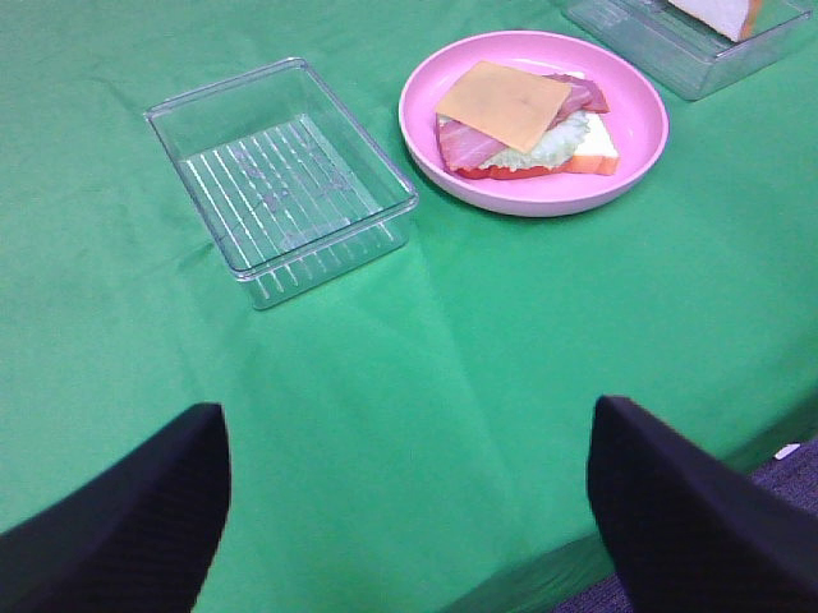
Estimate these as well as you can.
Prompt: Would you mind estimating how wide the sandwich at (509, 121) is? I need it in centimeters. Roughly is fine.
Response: about 13 centimeters

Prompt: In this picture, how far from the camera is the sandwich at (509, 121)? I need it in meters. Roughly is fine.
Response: about 0.49 meters

